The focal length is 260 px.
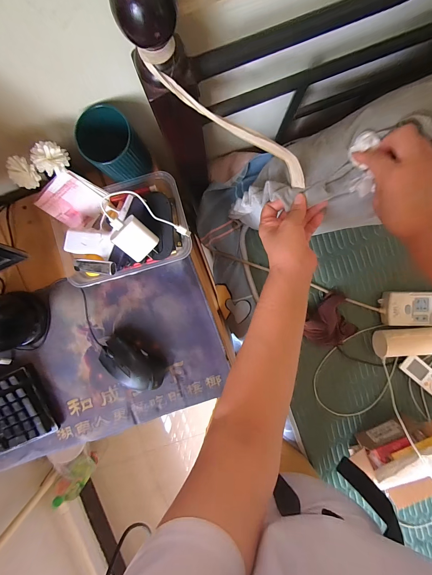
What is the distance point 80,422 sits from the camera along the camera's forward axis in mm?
480

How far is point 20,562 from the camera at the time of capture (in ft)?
2.529

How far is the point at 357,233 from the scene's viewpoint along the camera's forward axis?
628 millimetres

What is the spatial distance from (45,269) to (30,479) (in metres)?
0.779

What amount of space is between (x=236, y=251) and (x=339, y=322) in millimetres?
293

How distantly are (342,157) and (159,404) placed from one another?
1.608ft

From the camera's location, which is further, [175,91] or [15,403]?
[15,403]

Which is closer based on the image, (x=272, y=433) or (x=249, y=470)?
(x=249, y=470)

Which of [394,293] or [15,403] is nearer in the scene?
[15,403]

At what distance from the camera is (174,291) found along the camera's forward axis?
0.467 m

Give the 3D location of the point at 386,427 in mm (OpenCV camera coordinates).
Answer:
(414, 341, 642)

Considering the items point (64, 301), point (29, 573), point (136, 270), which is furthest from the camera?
point (29, 573)

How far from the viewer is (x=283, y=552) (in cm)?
20.5

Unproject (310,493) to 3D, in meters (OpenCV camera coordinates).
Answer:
(0.131, 0.285, 0.365)

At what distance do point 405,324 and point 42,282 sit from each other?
0.778 meters

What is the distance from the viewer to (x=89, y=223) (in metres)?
0.441

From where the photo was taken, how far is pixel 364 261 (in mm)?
628

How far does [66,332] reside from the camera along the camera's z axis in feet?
1.551

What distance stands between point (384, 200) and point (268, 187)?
147 millimetres

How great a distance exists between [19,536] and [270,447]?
97.0cm

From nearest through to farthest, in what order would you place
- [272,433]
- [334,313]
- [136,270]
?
[272,433] → [136,270] → [334,313]

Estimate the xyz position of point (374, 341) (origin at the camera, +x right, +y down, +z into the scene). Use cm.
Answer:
(38.8, 13.4, 64.8)

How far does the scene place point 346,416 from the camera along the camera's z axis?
26.01 inches
